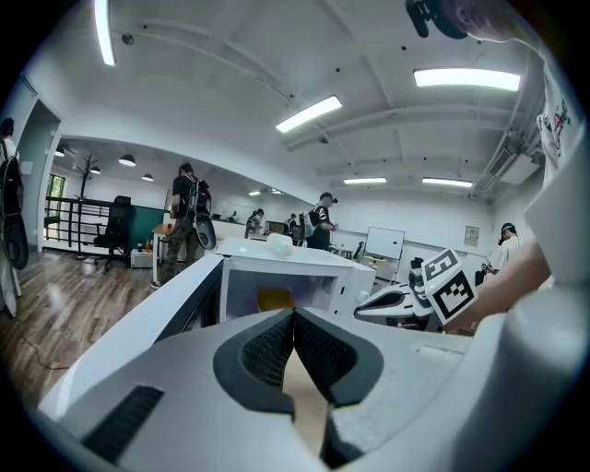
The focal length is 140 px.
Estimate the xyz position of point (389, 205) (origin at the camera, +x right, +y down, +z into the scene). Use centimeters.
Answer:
(334.6, -118.0, 432.6)

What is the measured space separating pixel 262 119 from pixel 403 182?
4.554 m

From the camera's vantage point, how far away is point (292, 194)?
428.5 cm

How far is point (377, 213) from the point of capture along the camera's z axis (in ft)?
15.003

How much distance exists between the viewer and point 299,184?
173.11 inches

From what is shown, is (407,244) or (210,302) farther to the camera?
(407,244)

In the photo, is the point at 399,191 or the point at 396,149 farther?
the point at 399,191

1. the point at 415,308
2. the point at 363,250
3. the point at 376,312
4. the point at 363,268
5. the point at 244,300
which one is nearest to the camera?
the point at 415,308

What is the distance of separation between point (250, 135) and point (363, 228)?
4.686 m

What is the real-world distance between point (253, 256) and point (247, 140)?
3.751m

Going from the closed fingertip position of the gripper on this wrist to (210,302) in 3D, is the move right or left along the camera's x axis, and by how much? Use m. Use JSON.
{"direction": "left", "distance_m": 0.158}

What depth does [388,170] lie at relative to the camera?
10.985 feet

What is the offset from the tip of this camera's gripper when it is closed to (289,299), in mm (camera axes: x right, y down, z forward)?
(-26, 171, 379)

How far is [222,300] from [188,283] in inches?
6.17

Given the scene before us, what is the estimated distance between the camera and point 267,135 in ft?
10.640

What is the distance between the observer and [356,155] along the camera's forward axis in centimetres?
344.6

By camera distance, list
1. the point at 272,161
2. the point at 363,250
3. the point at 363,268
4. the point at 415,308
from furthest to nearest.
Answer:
the point at 363,250
the point at 272,161
the point at 363,268
the point at 415,308

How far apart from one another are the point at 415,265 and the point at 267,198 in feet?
18.908

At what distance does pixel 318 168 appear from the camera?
4682mm

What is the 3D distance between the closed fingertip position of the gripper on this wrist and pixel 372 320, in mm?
169

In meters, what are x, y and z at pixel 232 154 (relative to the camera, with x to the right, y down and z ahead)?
(-1.430, -1.941, 2.785)

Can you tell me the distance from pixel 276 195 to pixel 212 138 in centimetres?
335.7

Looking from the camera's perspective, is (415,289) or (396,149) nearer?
(415,289)

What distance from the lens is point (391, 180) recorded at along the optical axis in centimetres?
392.5

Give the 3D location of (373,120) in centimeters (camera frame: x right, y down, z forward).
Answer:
(157.2, -235.7, 206.6)

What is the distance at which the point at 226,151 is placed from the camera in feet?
8.754

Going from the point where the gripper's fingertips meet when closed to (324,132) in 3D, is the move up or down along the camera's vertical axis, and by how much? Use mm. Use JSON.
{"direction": "up", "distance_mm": 2080}
